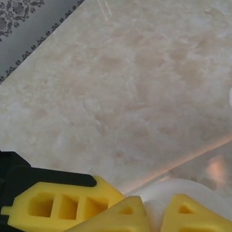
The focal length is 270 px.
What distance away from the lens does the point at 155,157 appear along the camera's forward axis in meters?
0.437

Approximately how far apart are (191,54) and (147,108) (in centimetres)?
15.0

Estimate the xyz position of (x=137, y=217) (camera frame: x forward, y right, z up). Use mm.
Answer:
(77, 6, -28)

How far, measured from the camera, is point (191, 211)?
0.257ft

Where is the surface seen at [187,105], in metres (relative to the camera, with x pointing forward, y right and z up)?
(0.469, 0.128, 0.018)

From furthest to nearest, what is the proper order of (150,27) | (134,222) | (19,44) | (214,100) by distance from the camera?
(19,44)
(150,27)
(214,100)
(134,222)

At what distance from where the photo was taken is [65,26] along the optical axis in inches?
28.48

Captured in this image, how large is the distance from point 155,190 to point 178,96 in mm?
396

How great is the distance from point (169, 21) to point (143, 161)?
0.344 meters

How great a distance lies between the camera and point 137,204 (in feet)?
0.276

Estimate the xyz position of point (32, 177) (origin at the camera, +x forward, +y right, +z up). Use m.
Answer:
(0.130, -0.037, -0.028)

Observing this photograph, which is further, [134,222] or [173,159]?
[173,159]

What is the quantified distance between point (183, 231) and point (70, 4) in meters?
0.849

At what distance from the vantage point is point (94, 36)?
664 mm

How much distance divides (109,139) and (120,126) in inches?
1.21

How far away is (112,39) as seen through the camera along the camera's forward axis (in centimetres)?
63.5

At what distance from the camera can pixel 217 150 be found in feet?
1.340

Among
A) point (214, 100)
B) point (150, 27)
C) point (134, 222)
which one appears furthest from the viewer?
point (150, 27)

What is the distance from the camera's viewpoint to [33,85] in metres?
0.632

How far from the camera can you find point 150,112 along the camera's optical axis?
1.602 feet

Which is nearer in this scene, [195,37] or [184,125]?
[184,125]

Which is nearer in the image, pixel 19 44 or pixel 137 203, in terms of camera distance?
pixel 137 203

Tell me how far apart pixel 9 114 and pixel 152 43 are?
338 millimetres
